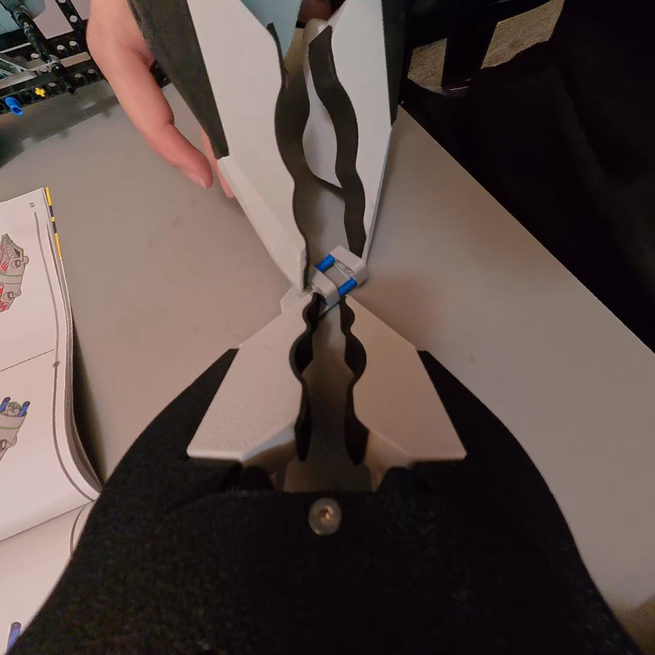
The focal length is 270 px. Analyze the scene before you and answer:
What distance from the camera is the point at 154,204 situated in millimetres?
174

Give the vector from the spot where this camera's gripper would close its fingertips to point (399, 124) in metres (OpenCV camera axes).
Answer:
(0.049, -0.122, 0.033)

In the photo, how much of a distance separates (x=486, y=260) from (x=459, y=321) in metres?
0.04

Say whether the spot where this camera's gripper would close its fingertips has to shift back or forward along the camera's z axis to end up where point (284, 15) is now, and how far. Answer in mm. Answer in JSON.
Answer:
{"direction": "back", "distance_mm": 48}

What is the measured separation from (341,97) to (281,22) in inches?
1.36

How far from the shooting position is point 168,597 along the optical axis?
0.04 metres

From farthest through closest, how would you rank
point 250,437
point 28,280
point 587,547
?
point 28,280 > point 587,547 > point 250,437

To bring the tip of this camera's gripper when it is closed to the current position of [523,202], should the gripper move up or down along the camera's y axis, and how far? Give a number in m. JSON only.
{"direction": "up", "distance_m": 0.068}

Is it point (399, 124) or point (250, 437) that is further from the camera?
point (399, 124)

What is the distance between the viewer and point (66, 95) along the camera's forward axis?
0.654 feet

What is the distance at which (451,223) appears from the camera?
0.542 feet

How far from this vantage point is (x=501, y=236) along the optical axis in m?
0.16

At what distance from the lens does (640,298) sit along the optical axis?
155 millimetres

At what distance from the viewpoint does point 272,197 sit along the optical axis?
0.11 m

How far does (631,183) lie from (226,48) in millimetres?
200

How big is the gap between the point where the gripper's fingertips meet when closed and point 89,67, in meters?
0.21

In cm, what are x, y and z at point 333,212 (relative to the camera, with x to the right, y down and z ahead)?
(0.3, -7.1, 17.0)

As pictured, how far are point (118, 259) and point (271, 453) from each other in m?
0.16

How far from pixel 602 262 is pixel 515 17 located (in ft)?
5.54

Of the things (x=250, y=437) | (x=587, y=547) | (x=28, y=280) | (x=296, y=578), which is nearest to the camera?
(x=296, y=578)

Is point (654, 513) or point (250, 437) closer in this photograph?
point (250, 437)

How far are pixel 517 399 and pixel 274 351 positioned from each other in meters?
0.12

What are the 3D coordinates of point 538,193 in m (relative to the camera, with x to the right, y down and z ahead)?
(0.135, -0.086, 0.176)

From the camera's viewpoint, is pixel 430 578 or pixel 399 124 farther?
pixel 399 124

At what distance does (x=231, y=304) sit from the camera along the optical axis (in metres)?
0.16

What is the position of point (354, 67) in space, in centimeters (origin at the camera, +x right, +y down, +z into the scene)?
(1.0, -9.9, 10.5)

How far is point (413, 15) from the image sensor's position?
0.785 ft
